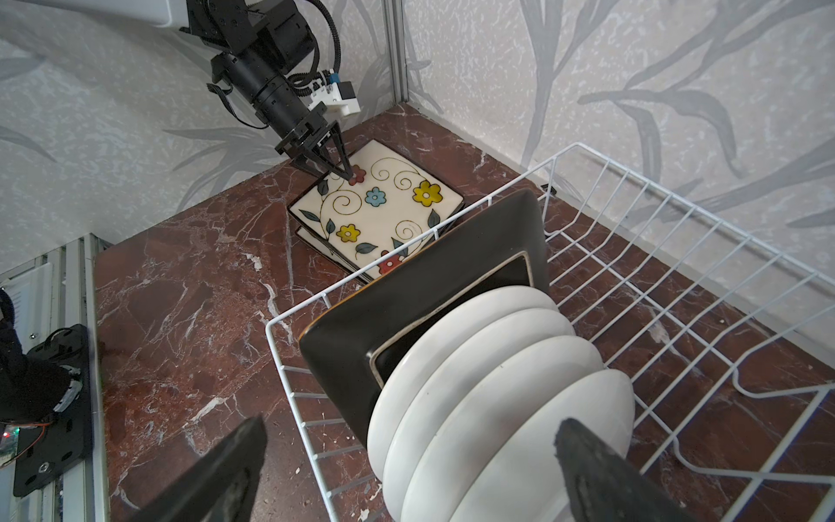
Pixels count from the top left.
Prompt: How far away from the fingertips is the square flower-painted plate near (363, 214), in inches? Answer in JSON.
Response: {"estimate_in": 16.3}

